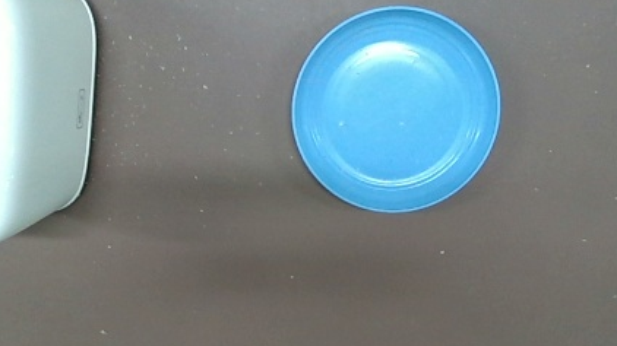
1. narrower than 42 cm, the blue plate? True or false?
True
2. What's farther from the viewpoint: the blue plate or the toaster?
blue plate
